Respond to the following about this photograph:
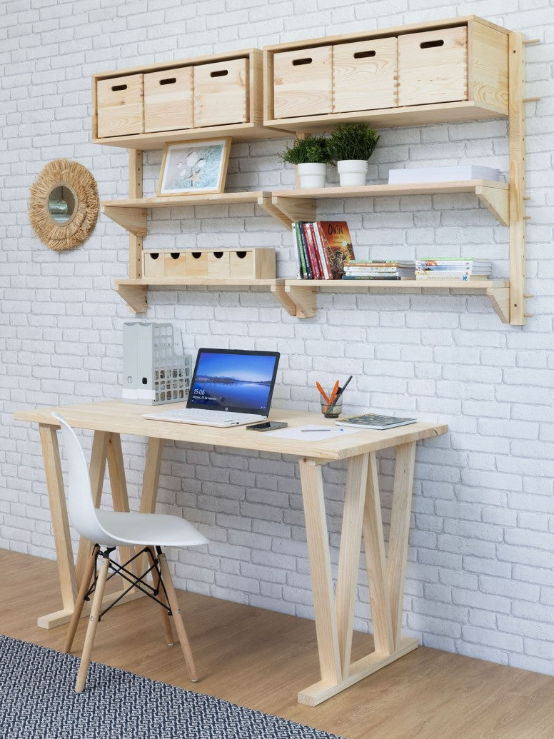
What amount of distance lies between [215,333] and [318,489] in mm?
1206

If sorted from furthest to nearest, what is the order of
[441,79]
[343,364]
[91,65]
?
1. [91,65]
2. [343,364]
3. [441,79]

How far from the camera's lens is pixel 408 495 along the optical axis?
128 inches

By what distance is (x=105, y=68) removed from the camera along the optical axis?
4.12m

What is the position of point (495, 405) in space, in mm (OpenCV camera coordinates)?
(724, 120, 3141)

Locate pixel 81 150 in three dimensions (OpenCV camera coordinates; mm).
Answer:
(-870, -976, 4232)

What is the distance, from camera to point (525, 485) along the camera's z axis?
3.09m

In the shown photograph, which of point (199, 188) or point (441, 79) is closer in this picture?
point (441, 79)

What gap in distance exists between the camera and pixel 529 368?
3.06 meters

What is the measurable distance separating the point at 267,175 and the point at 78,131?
3.60 ft

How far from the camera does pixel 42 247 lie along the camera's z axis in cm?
444

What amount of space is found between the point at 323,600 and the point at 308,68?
174cm

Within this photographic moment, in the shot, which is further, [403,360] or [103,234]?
[103,234]

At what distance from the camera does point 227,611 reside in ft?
12.3

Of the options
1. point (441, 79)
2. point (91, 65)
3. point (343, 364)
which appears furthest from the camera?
point (91, 65)

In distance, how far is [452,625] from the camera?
3.29 meters

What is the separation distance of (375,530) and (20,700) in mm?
1239

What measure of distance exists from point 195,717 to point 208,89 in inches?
84.2

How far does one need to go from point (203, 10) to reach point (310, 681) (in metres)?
2.56

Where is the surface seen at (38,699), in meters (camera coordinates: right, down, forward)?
(-0.74, 1.02, 2.94)

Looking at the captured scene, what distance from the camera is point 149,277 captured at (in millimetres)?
3851

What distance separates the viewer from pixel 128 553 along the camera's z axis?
401cm

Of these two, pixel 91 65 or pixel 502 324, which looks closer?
pixel 502 324
